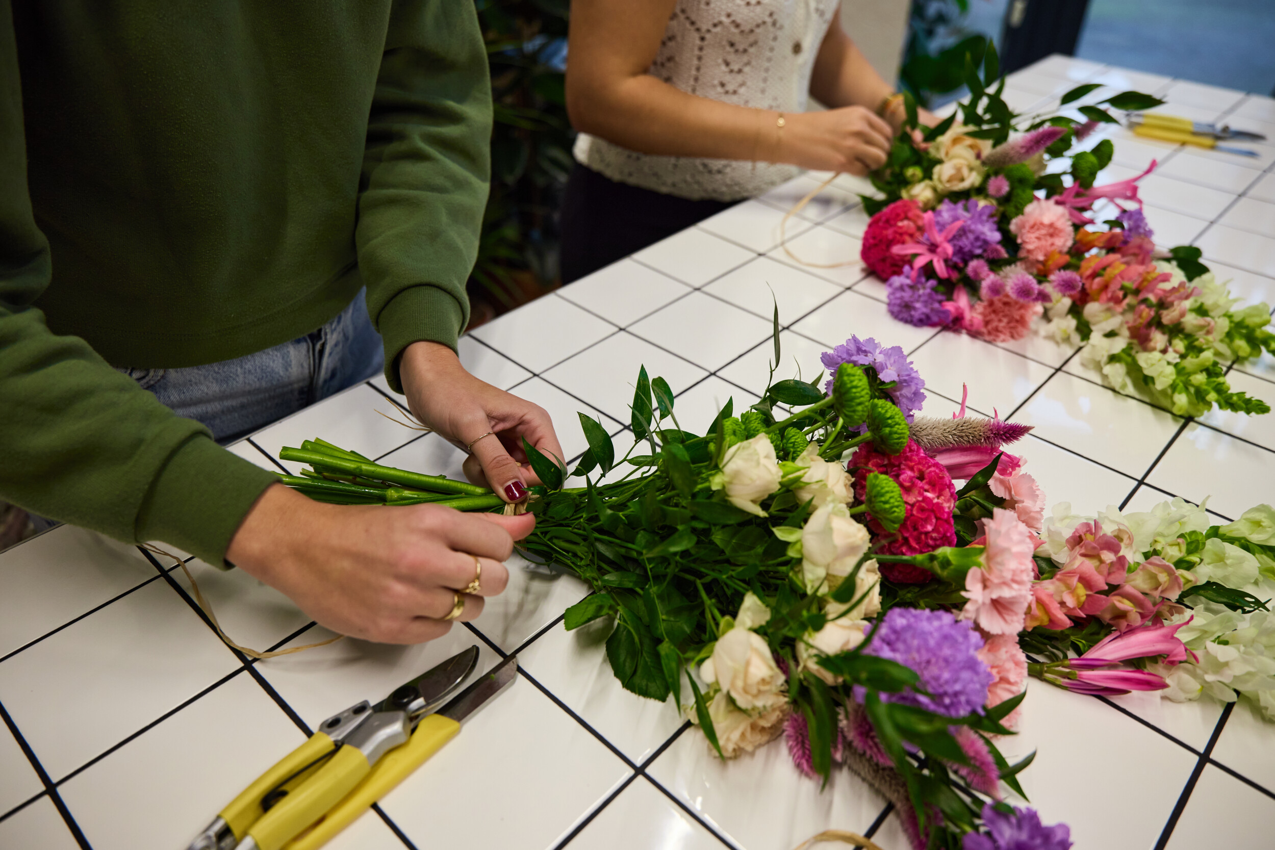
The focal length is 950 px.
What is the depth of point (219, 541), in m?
0.536
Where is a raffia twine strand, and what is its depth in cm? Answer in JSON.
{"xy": [218, 624], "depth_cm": 59.8}
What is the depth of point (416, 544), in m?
0.532
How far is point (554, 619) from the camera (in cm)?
61.8
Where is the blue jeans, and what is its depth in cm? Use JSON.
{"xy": [271, 376], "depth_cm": 80.2}
